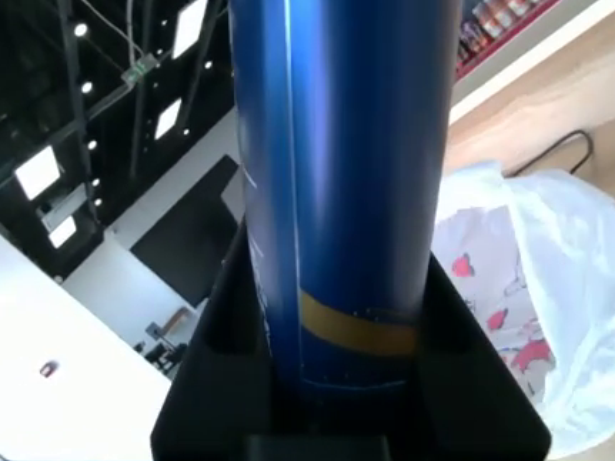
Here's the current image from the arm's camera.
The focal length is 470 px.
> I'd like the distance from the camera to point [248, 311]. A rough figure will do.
0.09 m
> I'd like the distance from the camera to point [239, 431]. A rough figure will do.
0.06 m
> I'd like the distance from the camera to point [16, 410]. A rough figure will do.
3.54 m
